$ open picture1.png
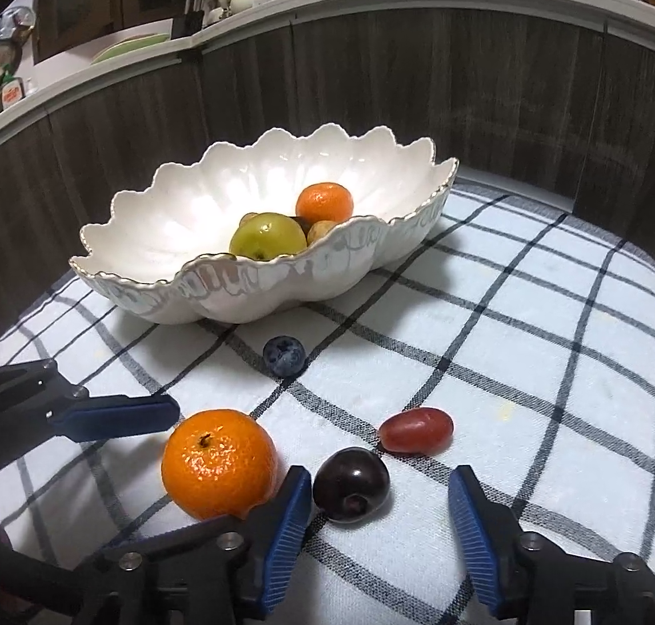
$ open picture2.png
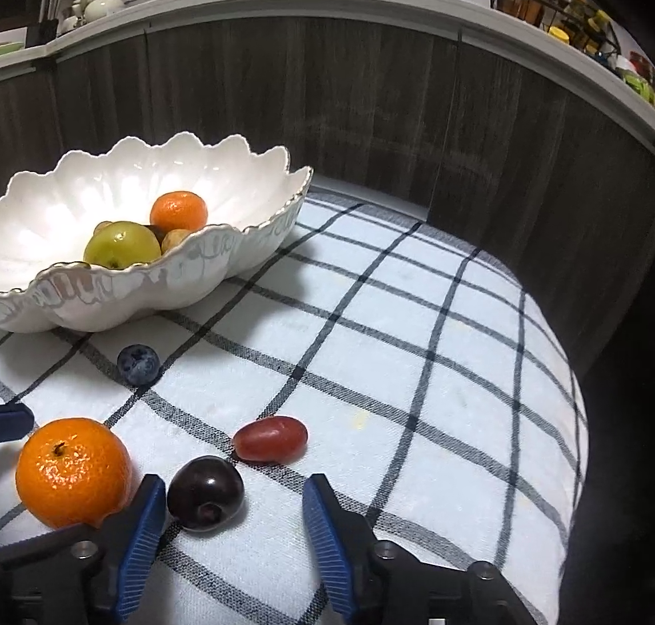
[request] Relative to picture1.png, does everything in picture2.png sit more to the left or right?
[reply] Left.
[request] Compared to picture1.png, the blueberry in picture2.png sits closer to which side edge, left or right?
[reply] Left.
